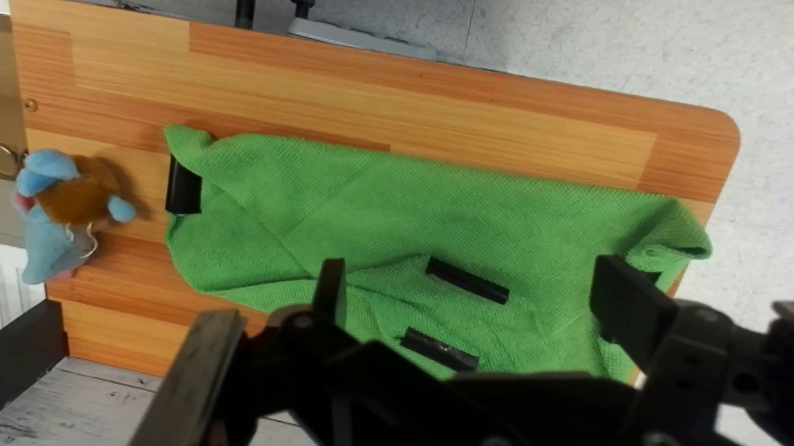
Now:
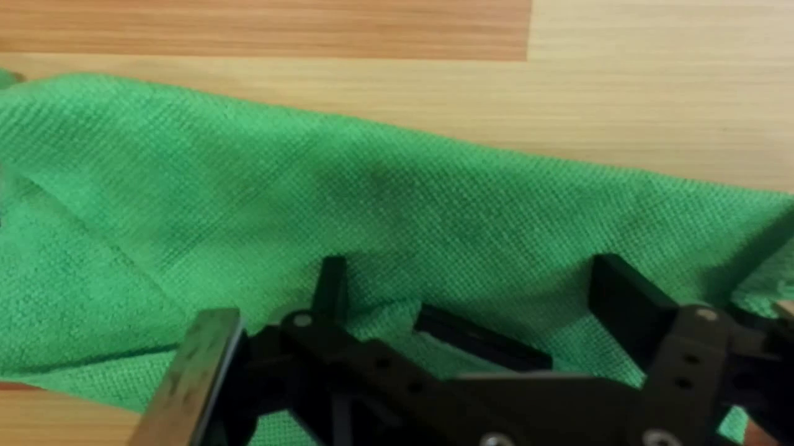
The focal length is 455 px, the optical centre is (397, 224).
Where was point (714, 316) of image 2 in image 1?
on the gripper
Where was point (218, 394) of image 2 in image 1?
on the gripper
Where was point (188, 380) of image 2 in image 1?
on the gripper
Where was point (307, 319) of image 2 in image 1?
on the gripper
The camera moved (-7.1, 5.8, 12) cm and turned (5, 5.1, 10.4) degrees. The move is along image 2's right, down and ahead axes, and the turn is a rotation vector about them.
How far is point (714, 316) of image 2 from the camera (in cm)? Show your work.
In image 1: it moves with the camera, so can't triangulate
Depth by eye ≈ 11.5 cm
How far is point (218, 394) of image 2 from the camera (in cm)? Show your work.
In image 1: it moves with the camera, so can't triangulate
Depth by eye ≈ 9.0 cm
